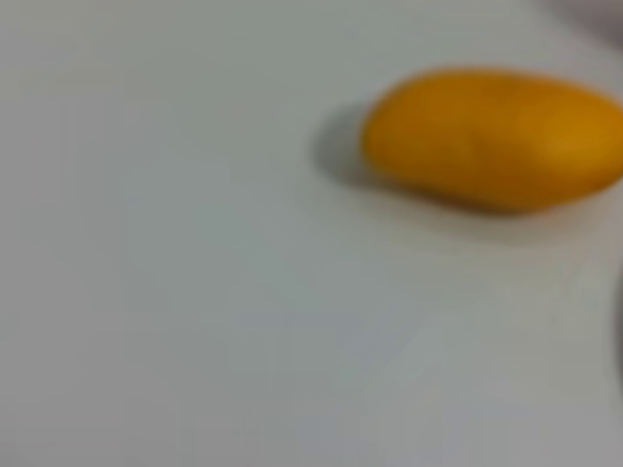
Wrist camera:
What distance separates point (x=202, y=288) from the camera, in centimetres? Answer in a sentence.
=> The z-distance from the camera to point (x=202, y=288) is 43.6 centimetres.
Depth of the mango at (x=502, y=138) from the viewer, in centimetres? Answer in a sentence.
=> The depth of the mango at (x=502, y=138) is 43.0 centimetres.
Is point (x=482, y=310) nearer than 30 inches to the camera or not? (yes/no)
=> yes
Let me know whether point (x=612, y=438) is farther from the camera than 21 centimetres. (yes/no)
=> yes
